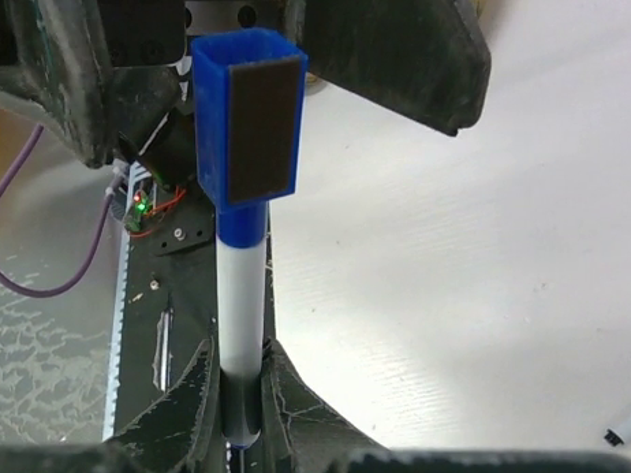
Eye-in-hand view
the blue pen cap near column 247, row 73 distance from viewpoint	6.7cm
